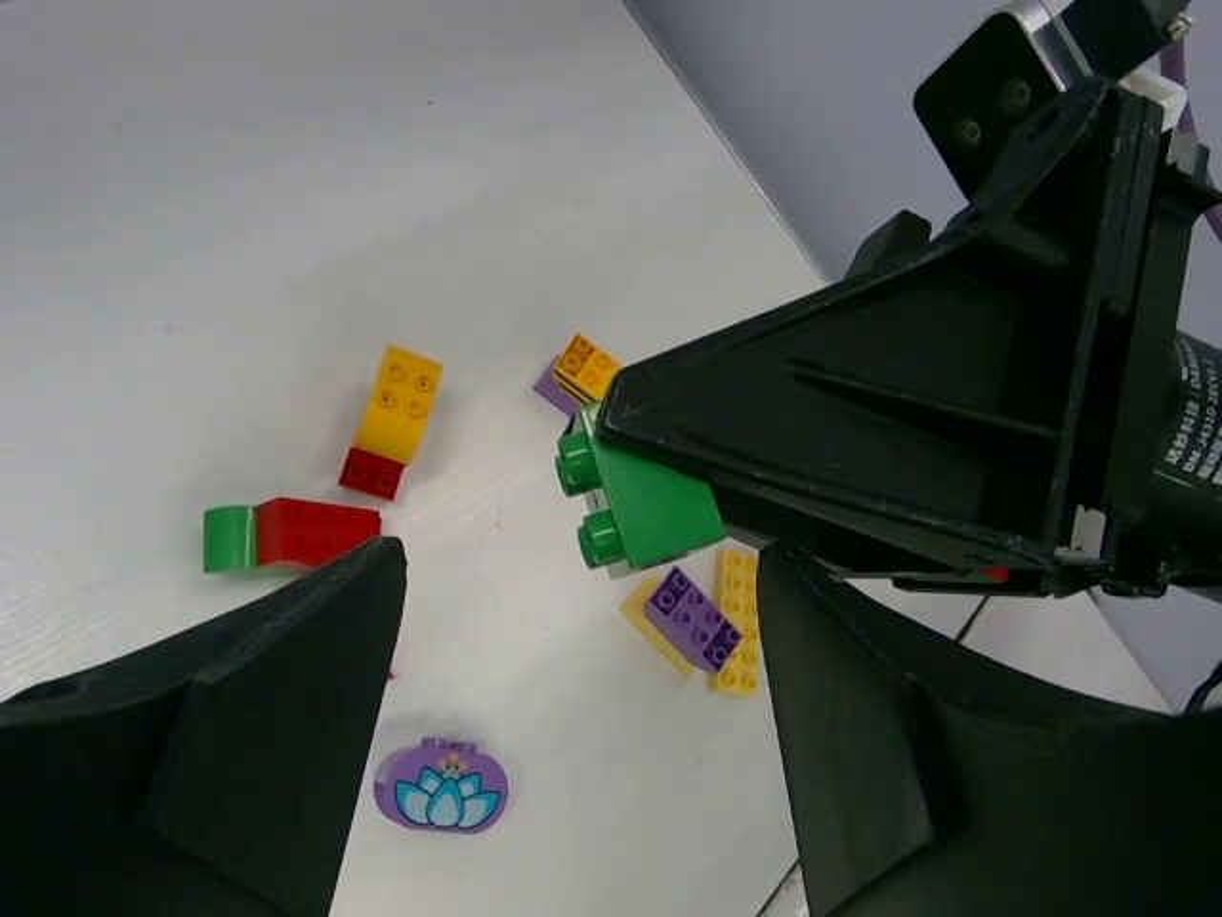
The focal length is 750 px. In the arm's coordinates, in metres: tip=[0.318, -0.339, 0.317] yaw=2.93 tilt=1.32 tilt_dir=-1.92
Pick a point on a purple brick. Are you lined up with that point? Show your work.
Purple brick: pixel (680, 610)
Spot straight below the gripper: (576, 555)
Offset right in the picture ≈ 0.183 m
Offset up in the picture ≈ 0.057 m, after correcting for the viewing angle (in raw pixels, the point is below the landing spot)
Picture right, in the arm's axes = (cos(yaw), sin(yaw)) = (cos(2.93), sin(2.93)) = (-0.978, 0.210)
Picture up, in the arm's axes = (-sin(yaw), cos(yaw)) = (-0.210, -0.978)
Move = offset right * picture right + offset up * picture up = 0.183 * (-0.978, 0.210) + 0.057 * (-0.210, -0.978) = (-0.191, -0.017) m
New position = tip + move = (0.318, -0.339) + (-0.191, -0.017) = (0.127, -0.356) m
Distance to move = sqrt((-0.191)^2 + (-0.017)^2) = 0.192 m
Lined up (within 0.02 m)? 0.192 >= 0.02, so no
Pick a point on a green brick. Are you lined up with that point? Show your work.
Green brick: pixel (231, 549)
Spot straight below the gripper: (576, 555)
Offset right in the picture ≈ -0.064 m
Offset up in the picture ≈ 0.063 m
Picture right, in the arm's axes = (cos(yaw), sin(yaw)) = (cos(2.93), sin(2.93)) = (-0.978, 0.210)
Picture up, in the arm's axes = (-sin(yaw), cos(yaw)) = (-0.210, -0.978)
Move = offset right * picture right + offset up * picture up = -0.064 * (-0.978, 0.210) + 0.063 * (-0.210, -0.978) = (0.049, -0.075) m
New position = tip + move = (0.318, -0.339) + (0.049, -0.075) = (0.367, -0.414) m
Distance to move = sqrt(0.049^2 + (-0.075)^2) = 0.090 m
Lined up (within 0.02 m)? 0.090 >= 0.02, so no
